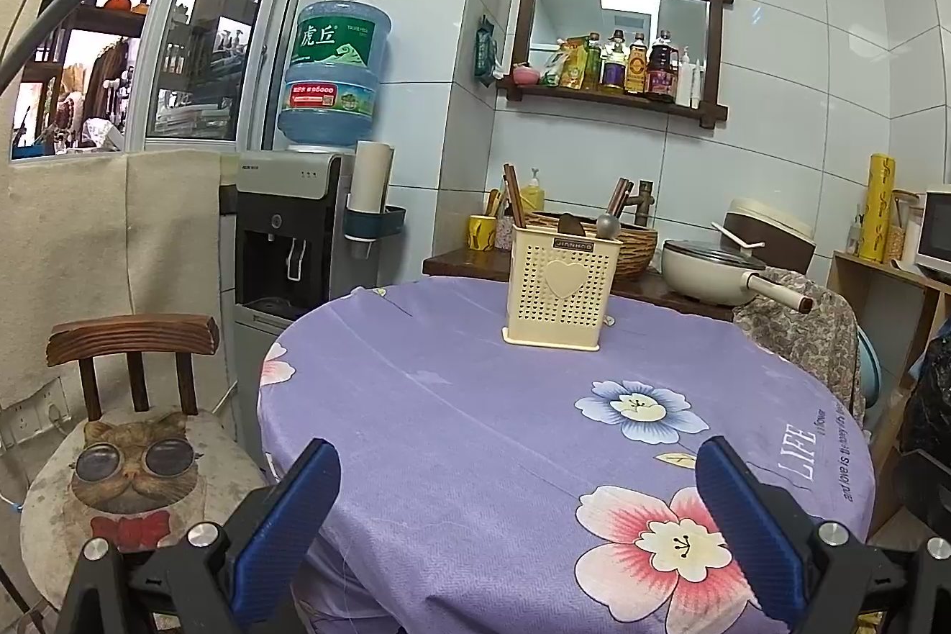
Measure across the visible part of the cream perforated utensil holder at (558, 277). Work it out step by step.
True size ≈ 13.4 cm
Edge pixels: (509, 284), (608, 295)
Apparent size = sqrt((608 - 509)^2 + (295 - 284)^2) = 100 px
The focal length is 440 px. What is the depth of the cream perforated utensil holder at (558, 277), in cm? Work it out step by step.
Distance from the camera = focal length * true size / apparent size = 440 * 13.4 / 100 = 59.0 cm
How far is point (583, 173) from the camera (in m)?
1.426
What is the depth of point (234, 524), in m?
0.069
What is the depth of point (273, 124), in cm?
104.6
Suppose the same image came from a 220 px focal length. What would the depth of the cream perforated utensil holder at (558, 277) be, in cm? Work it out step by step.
Distance from the camera = focal length * true size / apparent size = 220 * 13.4 / 100 = 29.5 cm
